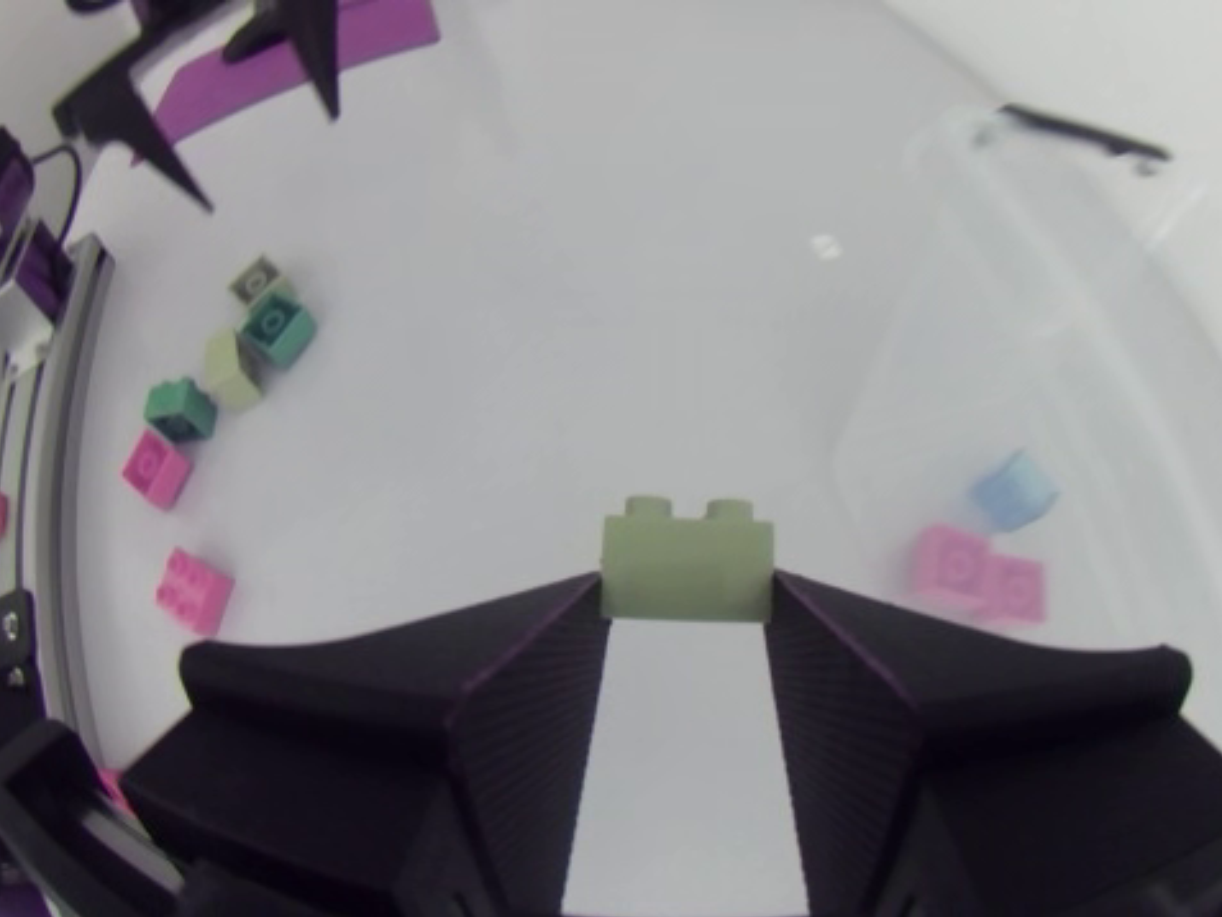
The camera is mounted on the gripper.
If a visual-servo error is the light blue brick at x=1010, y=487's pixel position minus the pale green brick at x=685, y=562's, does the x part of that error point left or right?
Right.

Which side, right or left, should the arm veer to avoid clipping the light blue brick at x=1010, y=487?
Left.

